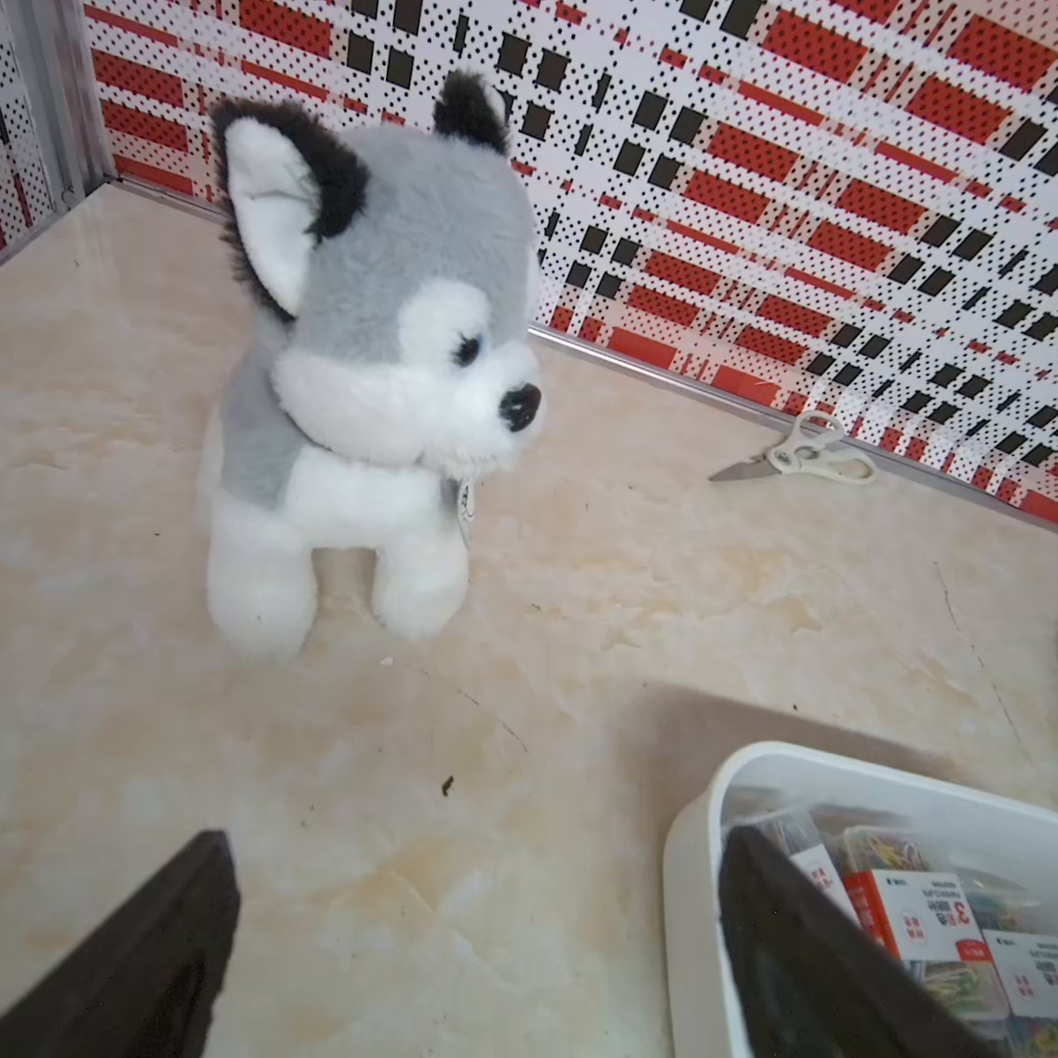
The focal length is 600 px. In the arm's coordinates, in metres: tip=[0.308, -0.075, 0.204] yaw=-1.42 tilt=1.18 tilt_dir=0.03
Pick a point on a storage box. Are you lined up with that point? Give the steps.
Storage box: at (696, 915)
Spot straight below the gripper: (336, 972)
Gap right in the image ≈ 0.139 m
Gap up in the image ≈ 0.018 m
Image right, in the arm's axes = (cos(yaw), sin(yaw)) = (cos(-1.42), sin(-1.42)) = (0.150, -0.989)
Image up, in the arm's axes = (-sin(yaw), cos(yaw)) = (0.989, 0.150)
Move = gap right · image right + gap up · image up = 0.139 · (0.150, -0.989) + 0.018 · (0.989, 0.150) = (0.039, -0.135) m
Target = tip + move = (0.308, -0.075) + (0.039, -0.135) = (0.347, -0.210) m
Length of the move = √(0.039² + (-0.135)²) = 0.141 m
Lined up (within 0.02 m)? 0.141 ≥ 0.02, so no
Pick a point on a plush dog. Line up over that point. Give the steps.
Plush dog: at (377, 386)
Spot straight below the gripper: (336, 972)
Gap right in the image ≈ -0.025 m, after correcting for the viewing angle (in raw pixels, the point is right of the landing spot)
Gap up in the image ≈ 0.137 m
Image right, in the arm's axes = (cos(yaw), sin(yaw)) = (cos(-1.42), sin(-1.42)) = (0.150, -0.989)
Image up, in the arm's axes = (-sin(yaw), cos(yaw)) = (0.989, 0.150)
Move = gap right · image right + gap up · image up = -0.025 · (0.150, -0.989) + 0.137 · (0.989, 0.150) = (0.132, 0.045) m
Target = tip + move = (0.308, -0.075) + (0.132, 0.045) = (0.440, -0.030) m
Length of the move = √(0.132² + 0.045²) = 0.139 m
Lined up to begin with (within 0.02 m)? 0.139 ≥ 0.02, so no
